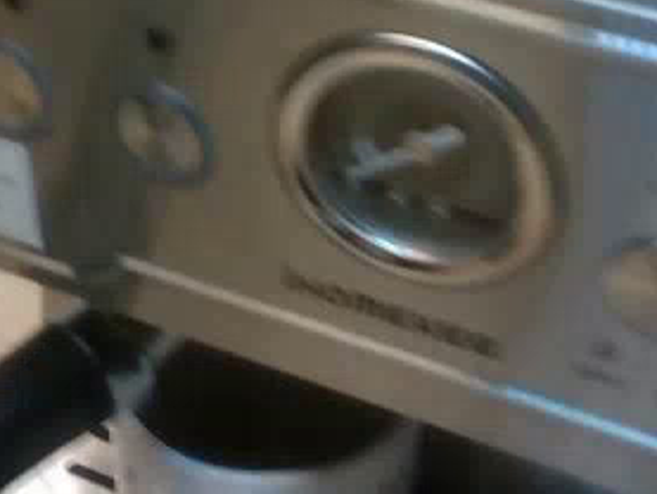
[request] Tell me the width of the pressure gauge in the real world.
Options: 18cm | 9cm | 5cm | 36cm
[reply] 5cm
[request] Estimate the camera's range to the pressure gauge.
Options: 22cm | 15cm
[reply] 22cm
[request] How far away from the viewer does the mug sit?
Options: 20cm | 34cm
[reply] 34cm
